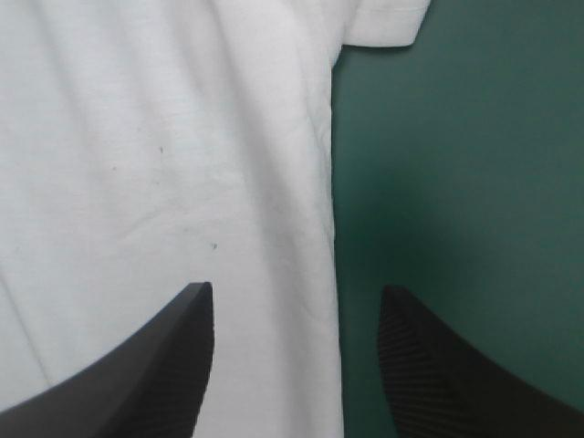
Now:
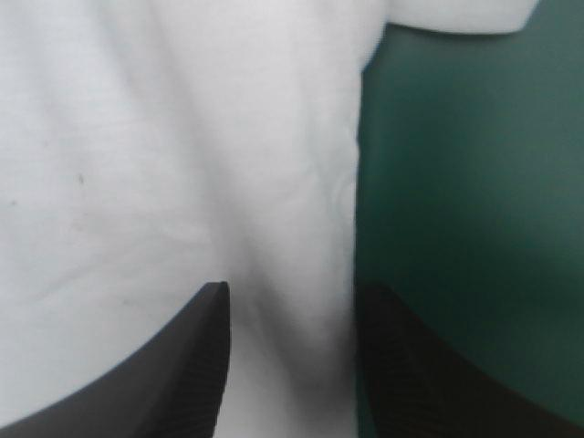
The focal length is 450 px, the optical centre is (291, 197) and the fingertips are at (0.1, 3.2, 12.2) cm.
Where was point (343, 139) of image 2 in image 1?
[323, 103]
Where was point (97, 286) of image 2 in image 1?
[166, 221]
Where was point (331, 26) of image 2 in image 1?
[316, 40]
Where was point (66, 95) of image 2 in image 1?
[155, 97]
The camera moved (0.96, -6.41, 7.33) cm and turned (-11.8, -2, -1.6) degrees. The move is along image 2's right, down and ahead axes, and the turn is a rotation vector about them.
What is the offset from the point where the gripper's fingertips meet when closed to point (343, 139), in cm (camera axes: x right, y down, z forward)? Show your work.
Match in image 1: (323, 103)
Lens distortion: small
With the camera's turn undone = (323, 103) rotated by (11.8, 2, 1.6) degrees = (346, 1)
Parallax in y = 1 - 139 = -138 px
Pixels from centre = 1 - 197 = -196 px
Depth = (focal length · move down - pixels from centre · move ahead) / parallax = (450 · (-6.41) - (-196) · 7.33) / (-138) = (-2884.5 - (-1436.68)) / (-138) = -1447.82 / (-138) = 10.5 cm
Right of the camera = (x - centre x) · depth / focal length = (343 - 291) · 10.5 / 450 = 1.2 cm
Down from the camera = (y - centre y) · depth / focal length = (139 - 197) · 10.5 / 450 = -1.4 cm
From the fingertips = (right, down, depth) - fingertips = (1.2, -1.4, 10.5) - (0.1, 3.2, 12.2) = (1.1, -4.6, -1.7) cm
Would closing now pinch that exact spot? no
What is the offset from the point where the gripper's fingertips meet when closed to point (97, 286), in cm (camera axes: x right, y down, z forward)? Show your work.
Match in image 1: (166, 221)
Lens distortion: small
With the camera's turn undone = (166, 221) rotated by (11.8, 2, 1.6) degrees = (182, 125)
Parallax in y = 125 - 286 = -161 px
Pixels from centre = 125 - 197 = -72 px
Depth = (focal length · move down - pixels from centre · move ahead) / parallax = (450 · (-6.41) - (-72) · 7.33) / (-161) = (-2884.5 - (-527.76)) / (-161) = -2356.74 / (-161) = 14.6 cm
Right of the camera = (x - centre x) · depth / focal length = (97 - 291) · 14.6 / 450 = -6.3 cm
Down from the camera = (y - centre y) · depth / focal length = (286 - 197) · 14.6 / 450 = 2.9 cm
From the fingertips = (right, down, depth) - fingertips = (-6.3, 2.9, 14.6) - (0.1, 3.2, 12.2) = (-6.4, -0.3, 2.4) cm
Would closing now pinch that exact spot? no
